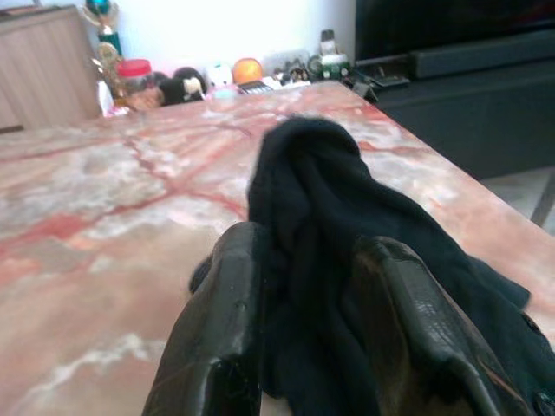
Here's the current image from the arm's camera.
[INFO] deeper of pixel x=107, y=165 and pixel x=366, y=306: pixel x=107, y=165
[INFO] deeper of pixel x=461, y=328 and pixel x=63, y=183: pixel x=63, y=183
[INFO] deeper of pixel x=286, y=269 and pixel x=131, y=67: pixel x=131, y=67
